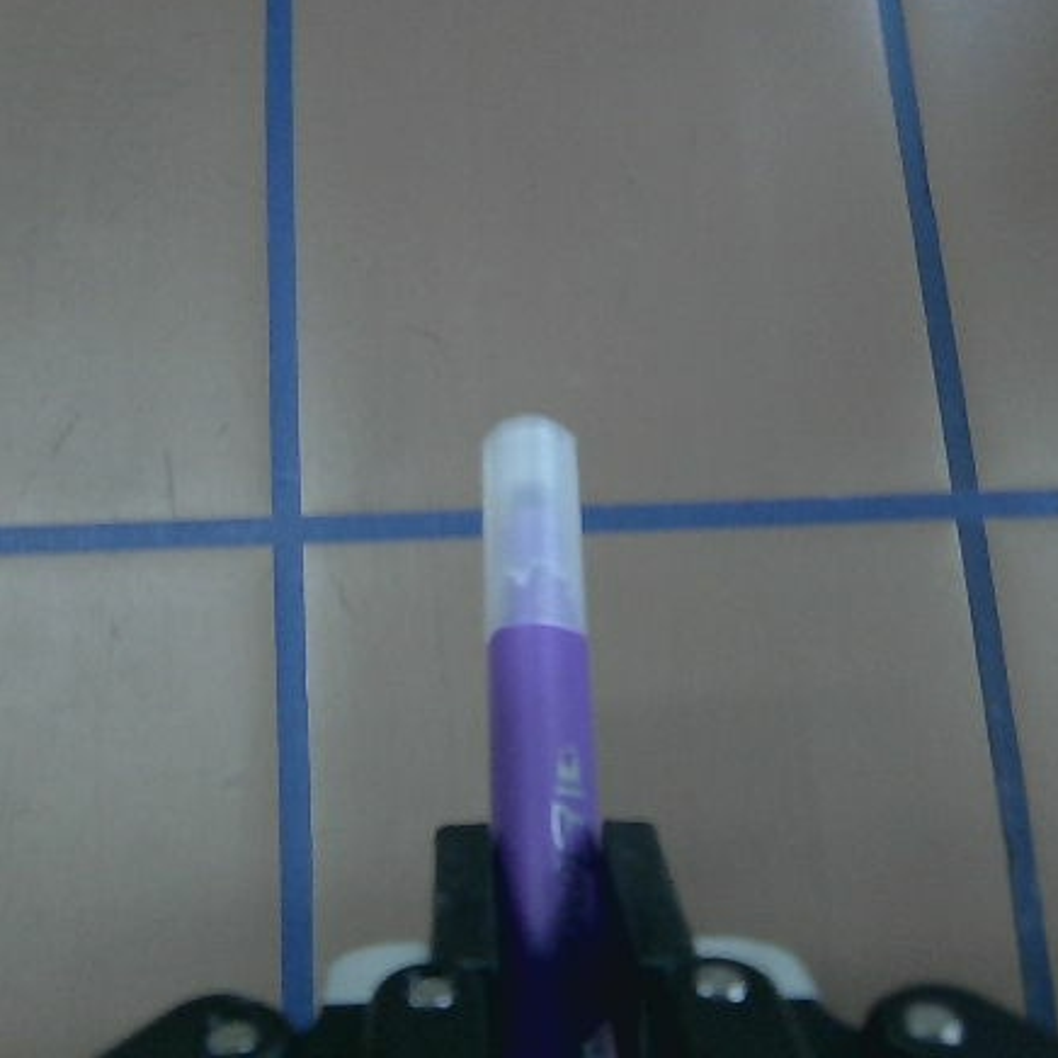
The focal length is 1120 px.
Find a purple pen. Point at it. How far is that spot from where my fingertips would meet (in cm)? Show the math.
Where the fingertips would meet: pixel (556, 883), depth ≈ 16.0 cm
Purple pen: pixel (537, 610), depth ≈ 16.5 cm
Ahead = object depth - fingertip depth = 16.5 - 16.0 = 0.5 cm
Right of the fingertips ≈ -0.2 cm
Down from the fingertips ≈ -3.9 cm
Straight-line distance = √(ahead² + right² + down²) = √(0.5² + (-0.2)² + (-3.9)²) = 3.9 cm
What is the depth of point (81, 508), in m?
0.378
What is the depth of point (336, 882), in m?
0.356
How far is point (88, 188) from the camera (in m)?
0.404
